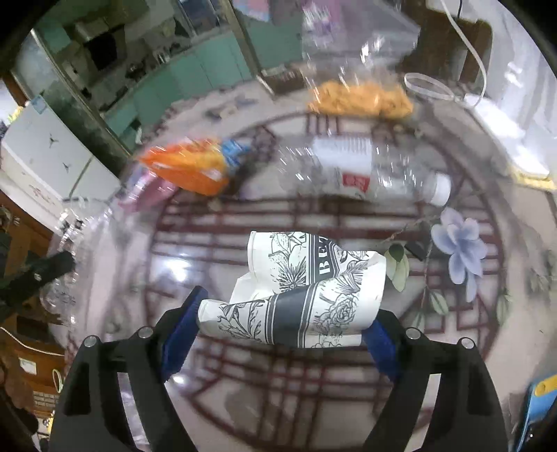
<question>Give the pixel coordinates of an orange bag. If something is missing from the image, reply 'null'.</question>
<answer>191,167</answer>
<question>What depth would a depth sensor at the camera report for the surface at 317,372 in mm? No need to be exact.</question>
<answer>about 145 millimetres</answer>
